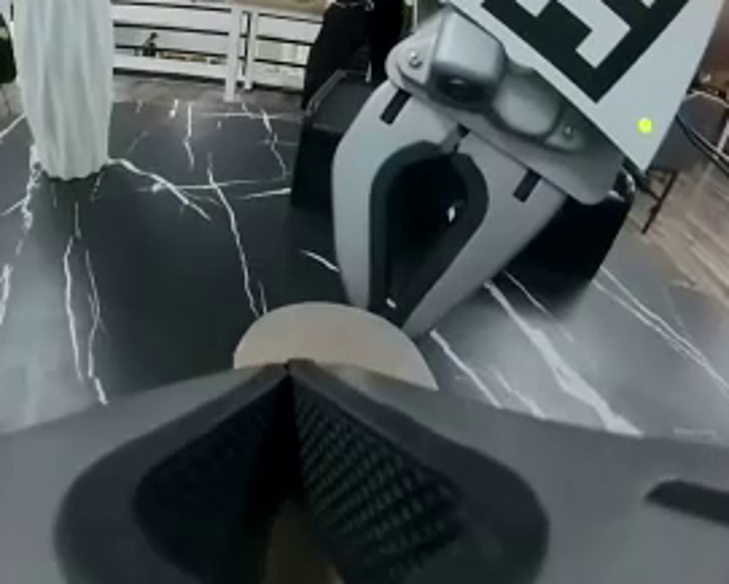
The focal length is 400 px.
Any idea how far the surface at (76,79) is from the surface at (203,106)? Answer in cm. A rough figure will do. 23
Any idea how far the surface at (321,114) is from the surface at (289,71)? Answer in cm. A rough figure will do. 303
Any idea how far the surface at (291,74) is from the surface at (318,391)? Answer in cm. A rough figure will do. 326
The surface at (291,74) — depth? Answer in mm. 2824
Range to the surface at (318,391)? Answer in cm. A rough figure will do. 10
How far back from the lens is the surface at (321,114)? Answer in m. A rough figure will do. 0.28
